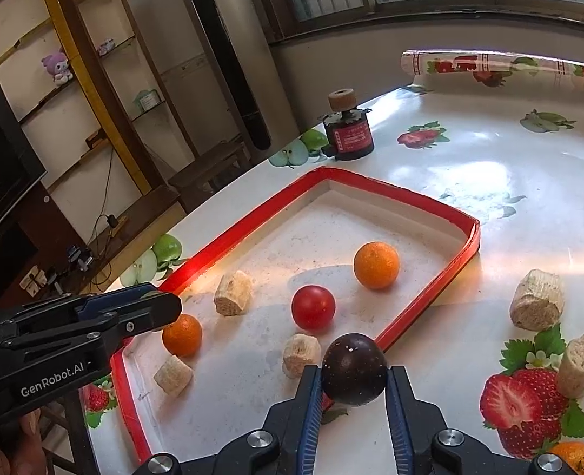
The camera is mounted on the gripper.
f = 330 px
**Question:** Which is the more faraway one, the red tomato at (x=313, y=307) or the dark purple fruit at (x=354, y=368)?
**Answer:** The red tomato.

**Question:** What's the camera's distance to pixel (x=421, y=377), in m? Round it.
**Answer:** 0.18 m.

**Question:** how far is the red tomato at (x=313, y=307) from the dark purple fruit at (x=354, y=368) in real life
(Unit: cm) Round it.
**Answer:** 11 cm.

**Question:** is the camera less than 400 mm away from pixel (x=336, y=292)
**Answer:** Yes.

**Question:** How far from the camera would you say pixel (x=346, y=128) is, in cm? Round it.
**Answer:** 41 cm.

